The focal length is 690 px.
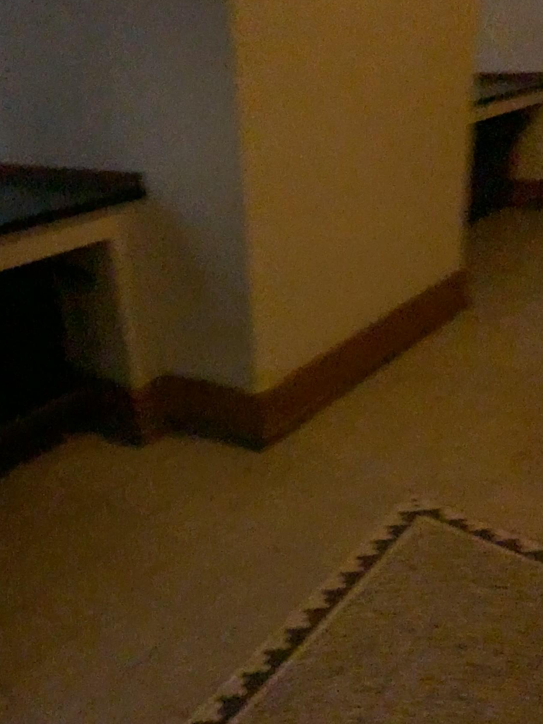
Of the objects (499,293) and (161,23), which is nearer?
(161,23)

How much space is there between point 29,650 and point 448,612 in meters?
1.05

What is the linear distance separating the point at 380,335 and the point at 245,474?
1.01 metres

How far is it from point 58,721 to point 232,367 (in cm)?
123

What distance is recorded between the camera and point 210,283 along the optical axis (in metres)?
2.33

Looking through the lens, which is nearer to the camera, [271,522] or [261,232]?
[271,522]

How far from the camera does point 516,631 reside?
1.68m

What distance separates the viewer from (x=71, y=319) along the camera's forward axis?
2.50 meters

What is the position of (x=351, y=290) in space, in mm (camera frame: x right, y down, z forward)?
(326, -291, 2792)

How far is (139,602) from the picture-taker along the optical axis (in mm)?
1841

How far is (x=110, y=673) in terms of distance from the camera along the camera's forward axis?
164cm

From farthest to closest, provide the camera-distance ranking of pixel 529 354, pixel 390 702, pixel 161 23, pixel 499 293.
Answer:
pixel 499 293
pixel 529 354
pixel 161 23
pixel 390 702

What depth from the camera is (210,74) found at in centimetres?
200

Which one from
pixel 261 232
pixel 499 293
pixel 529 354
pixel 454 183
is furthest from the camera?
pixel 499 293

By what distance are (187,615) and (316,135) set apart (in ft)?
5.19

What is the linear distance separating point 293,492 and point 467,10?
226 cm

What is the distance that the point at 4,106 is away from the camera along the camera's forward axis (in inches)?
97.2

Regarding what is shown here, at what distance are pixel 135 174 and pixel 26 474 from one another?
110cm

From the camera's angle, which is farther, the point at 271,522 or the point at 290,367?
the point at 290,367

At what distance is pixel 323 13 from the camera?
2.22 meters

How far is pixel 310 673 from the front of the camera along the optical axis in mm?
1609

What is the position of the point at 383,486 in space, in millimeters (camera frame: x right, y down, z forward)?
(367, 407, 2242)

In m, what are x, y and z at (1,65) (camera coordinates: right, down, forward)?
(-0.94, -1.03, 2.39)
